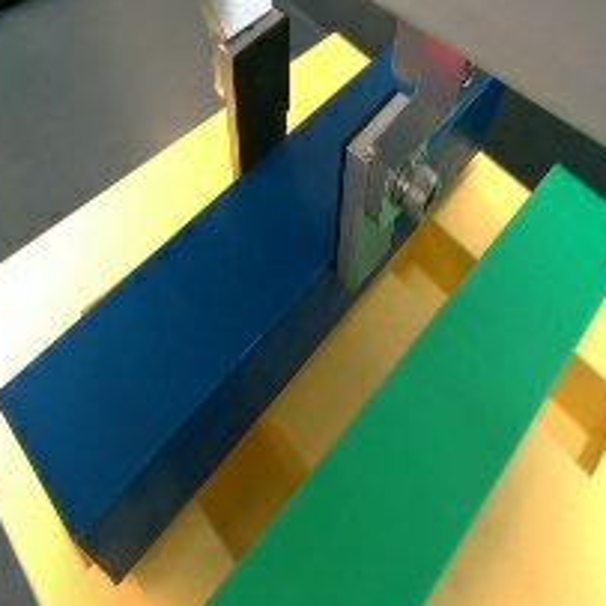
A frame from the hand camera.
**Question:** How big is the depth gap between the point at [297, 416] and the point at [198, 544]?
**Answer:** 0.022 metres

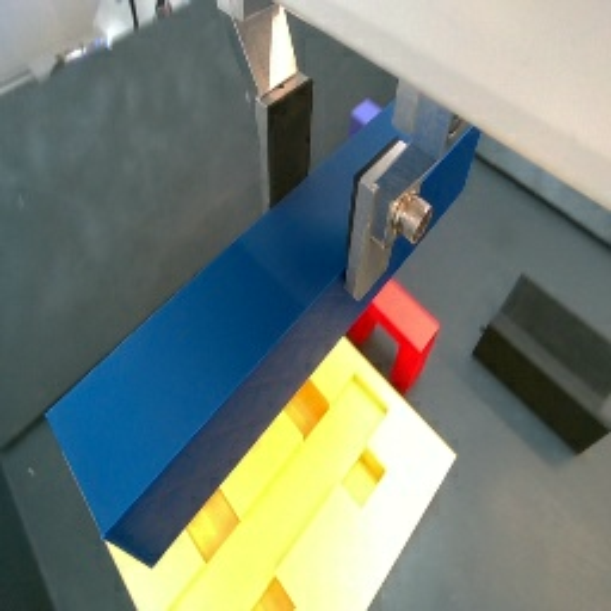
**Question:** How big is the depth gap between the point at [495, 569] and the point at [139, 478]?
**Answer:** 0.206 metres

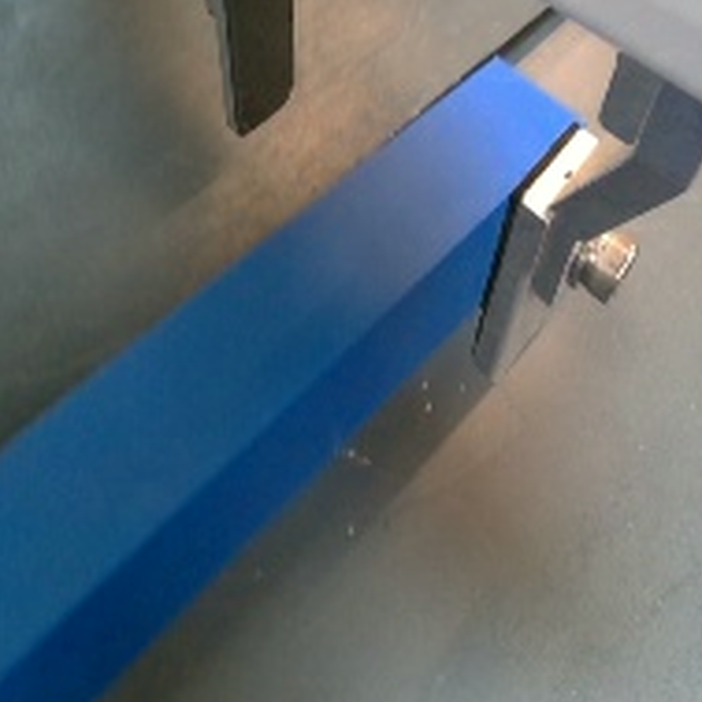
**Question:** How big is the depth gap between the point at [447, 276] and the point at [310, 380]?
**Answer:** 0.026 metres

